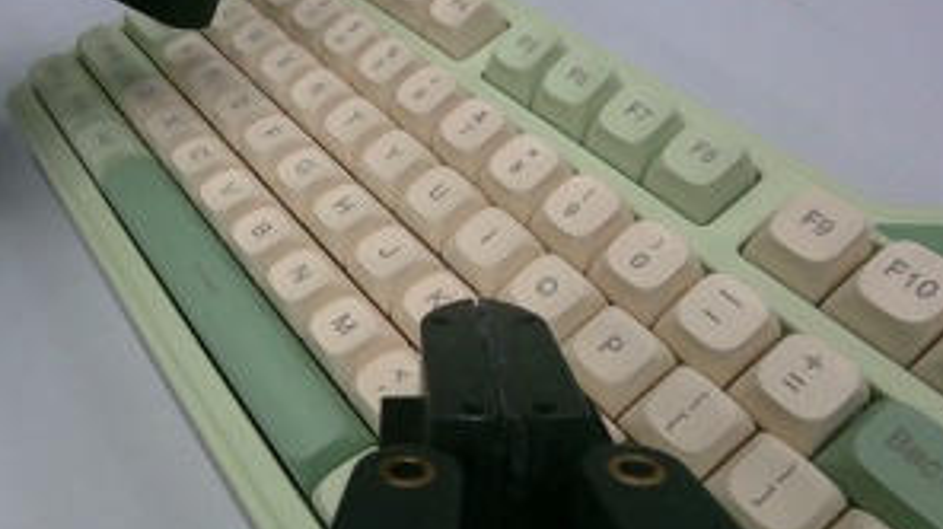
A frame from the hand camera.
To drag the space bar away from the centre of the photo, which way should it be pulled, left or right? left
To tow the space bar toward the nearer side edge of the picture, do you pull it left? yes
